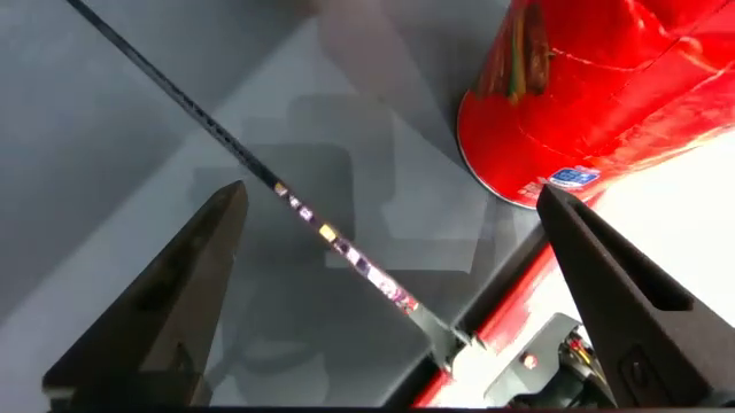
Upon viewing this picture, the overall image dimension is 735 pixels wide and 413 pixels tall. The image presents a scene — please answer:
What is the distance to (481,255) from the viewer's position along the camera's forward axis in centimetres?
15.4

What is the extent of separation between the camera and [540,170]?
0.423ft

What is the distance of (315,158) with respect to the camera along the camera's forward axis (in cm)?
16.7

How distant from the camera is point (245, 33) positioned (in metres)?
0.183

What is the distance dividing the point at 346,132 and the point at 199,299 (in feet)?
0.330

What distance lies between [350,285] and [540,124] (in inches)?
3.59

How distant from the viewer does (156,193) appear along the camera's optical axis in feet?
0.551

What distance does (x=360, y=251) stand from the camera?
15.8cm

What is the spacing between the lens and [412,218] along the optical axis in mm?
159

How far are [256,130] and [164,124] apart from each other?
0.044m

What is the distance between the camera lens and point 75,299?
15.9 centimetres

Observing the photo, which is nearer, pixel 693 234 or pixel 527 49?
pixel 527 49

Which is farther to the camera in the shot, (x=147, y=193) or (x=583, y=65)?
(x=147, y=193)

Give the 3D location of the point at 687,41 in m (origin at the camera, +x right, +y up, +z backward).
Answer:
(0.061, 0.033, -0.072)

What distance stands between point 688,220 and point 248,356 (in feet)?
0.645

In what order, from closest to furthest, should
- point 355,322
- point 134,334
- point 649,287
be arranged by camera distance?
point 134,334 → point 649,287 → point 355,322

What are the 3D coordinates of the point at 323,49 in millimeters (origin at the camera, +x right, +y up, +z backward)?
(-20, 78, -179)

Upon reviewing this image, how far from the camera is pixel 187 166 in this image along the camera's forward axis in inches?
6.69

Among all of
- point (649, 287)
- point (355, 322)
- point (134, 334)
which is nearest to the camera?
point (134, 334)

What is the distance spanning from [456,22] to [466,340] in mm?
143

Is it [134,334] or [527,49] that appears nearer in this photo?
[134,334]

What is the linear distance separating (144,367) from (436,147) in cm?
13.3

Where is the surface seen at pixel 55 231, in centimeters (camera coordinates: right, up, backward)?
(-13.6, -0.7, -16.6)
